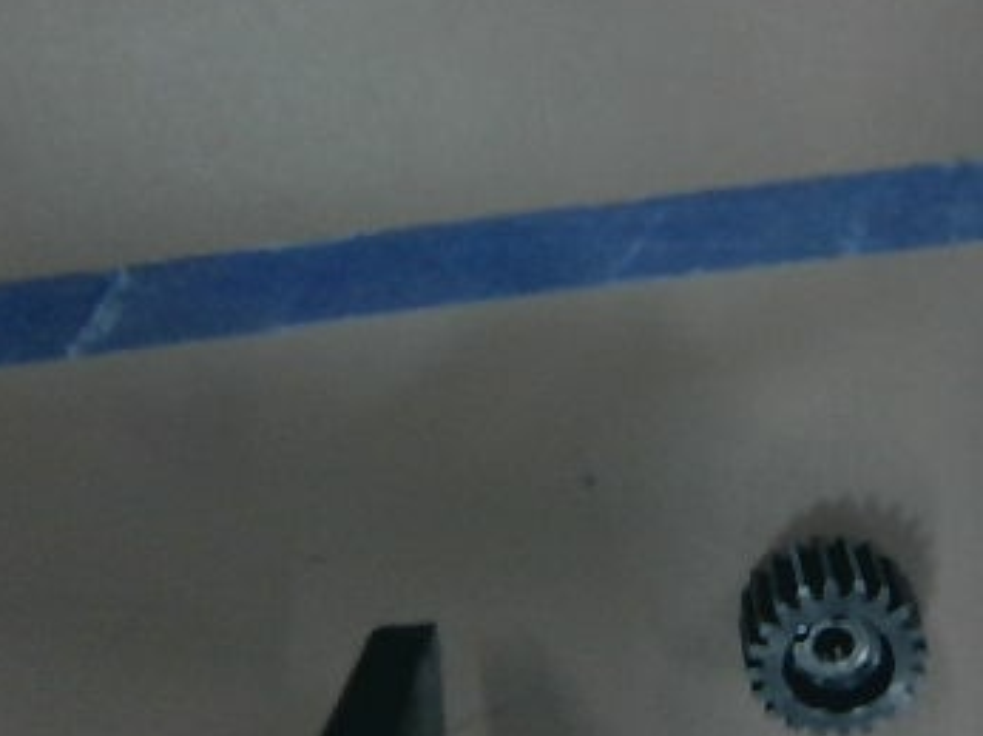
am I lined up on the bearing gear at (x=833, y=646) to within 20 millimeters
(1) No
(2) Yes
2
